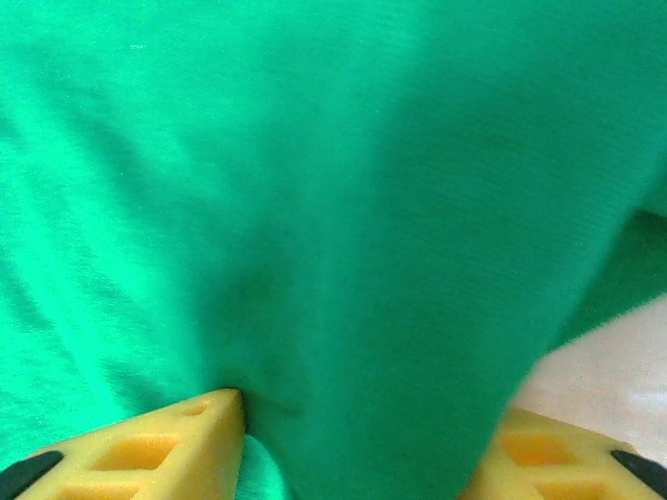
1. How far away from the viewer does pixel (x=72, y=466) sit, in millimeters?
60
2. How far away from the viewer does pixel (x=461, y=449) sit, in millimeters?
70
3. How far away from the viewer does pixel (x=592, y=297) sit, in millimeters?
76
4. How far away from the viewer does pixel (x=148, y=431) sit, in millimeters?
71
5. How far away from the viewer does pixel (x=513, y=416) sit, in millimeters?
76
